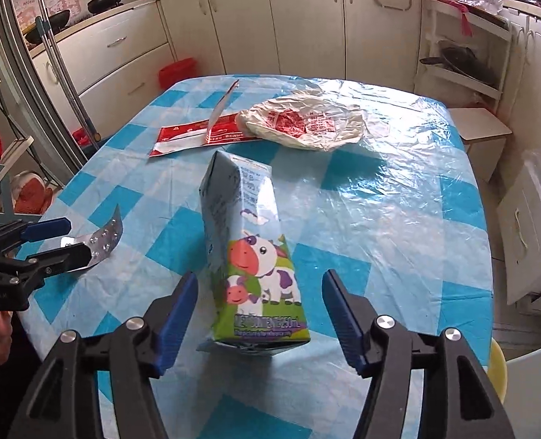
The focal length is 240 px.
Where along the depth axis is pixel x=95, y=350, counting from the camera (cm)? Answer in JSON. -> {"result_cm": 5.9}
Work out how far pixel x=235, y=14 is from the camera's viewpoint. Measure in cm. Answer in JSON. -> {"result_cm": 95.4}
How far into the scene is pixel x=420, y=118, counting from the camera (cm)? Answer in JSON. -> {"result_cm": 25.3}
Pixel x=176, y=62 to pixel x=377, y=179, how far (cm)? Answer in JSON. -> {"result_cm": 158.1}
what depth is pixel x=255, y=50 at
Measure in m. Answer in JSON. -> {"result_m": 1.120}
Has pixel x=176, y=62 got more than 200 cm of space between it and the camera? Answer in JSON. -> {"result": false}
